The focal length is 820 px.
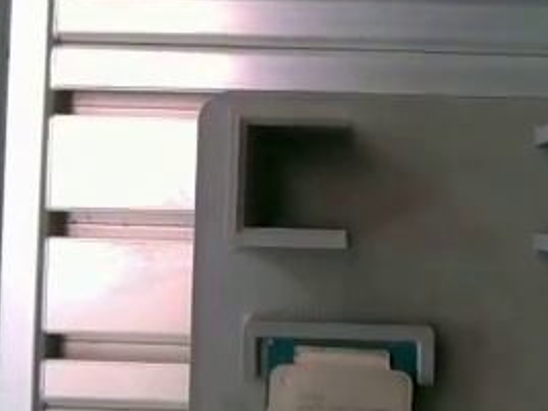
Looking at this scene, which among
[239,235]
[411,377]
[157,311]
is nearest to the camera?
[239,235]

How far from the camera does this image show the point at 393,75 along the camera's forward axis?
0.264 metres

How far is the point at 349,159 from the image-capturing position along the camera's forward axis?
0.846 ft

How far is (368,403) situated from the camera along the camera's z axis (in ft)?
0.794

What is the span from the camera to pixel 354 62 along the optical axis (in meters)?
0.265

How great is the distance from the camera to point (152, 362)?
0.269 m

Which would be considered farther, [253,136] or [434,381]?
[434,381]

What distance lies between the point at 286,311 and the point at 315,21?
0.310 ft

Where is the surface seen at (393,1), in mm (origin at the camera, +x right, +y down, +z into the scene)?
(39, -67, 265)

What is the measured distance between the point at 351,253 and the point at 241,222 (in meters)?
0.050

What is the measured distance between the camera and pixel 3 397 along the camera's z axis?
271 mm

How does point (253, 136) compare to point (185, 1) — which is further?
point (185, 1)

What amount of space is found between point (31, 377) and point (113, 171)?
7.2cm

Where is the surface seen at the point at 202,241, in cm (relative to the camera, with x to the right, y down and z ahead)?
(-2.2, 1.1, 26.1)

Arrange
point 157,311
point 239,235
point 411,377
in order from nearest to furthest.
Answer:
point 239,235 → point 411,377 → point 157,311

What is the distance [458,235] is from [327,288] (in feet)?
0.147

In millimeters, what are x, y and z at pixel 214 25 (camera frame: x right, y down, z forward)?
(-19, -59, 268)

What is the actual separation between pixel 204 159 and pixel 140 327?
0.059 metres

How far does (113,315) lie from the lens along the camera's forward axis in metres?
0.269

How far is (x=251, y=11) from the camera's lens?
0.268 meters

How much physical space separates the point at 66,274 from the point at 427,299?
0.117 meters

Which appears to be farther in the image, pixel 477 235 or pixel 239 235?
pixel 477 235

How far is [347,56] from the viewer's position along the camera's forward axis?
26.5 centimetres
